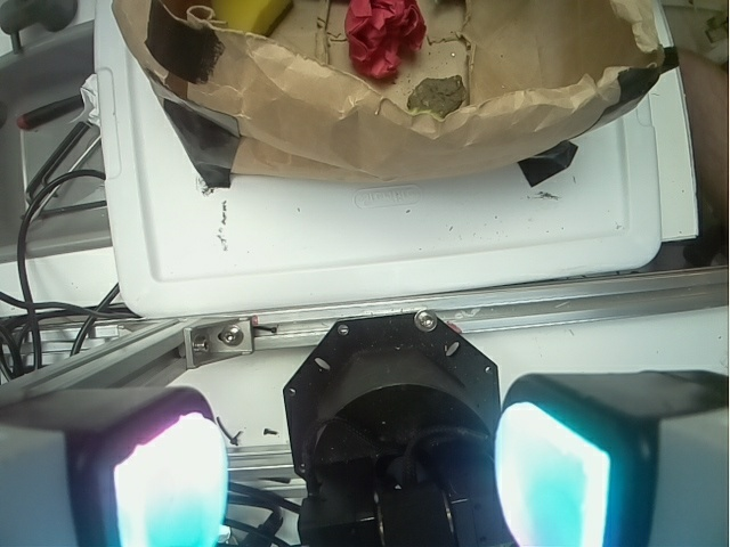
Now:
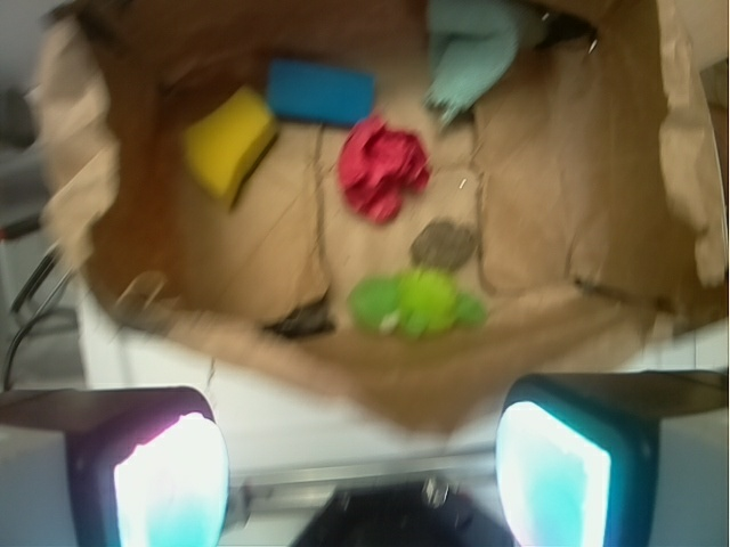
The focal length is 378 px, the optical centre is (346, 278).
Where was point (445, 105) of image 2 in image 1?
out of view
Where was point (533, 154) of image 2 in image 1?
[514, 32]
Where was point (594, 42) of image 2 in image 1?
out of view
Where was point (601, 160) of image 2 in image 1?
[571, 32]
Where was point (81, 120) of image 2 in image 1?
out of view
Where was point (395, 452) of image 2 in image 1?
[389, 290]
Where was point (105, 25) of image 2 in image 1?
out of view
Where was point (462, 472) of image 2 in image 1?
[450, 309]
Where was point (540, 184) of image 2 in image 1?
[520, 56]
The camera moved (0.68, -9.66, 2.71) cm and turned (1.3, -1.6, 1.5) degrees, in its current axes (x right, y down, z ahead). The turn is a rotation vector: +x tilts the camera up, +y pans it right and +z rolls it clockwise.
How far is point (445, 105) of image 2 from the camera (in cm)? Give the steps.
Match in image 1: out of view, so can't triangulate
Depth by eye ≈ 21.4 cm
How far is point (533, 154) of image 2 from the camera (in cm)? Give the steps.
Match in image 1: (514, 32)
Lens distortion: too large to triangulate
Depth by eye ≈ 23.0 cm
